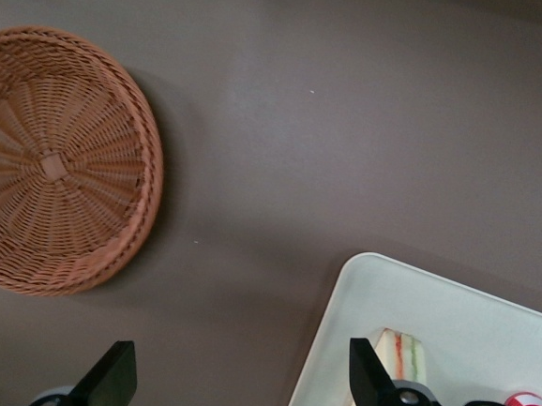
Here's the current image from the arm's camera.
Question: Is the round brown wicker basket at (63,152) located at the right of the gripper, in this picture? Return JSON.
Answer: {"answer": false}

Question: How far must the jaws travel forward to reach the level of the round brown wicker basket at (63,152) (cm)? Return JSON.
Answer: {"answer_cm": 28.8}

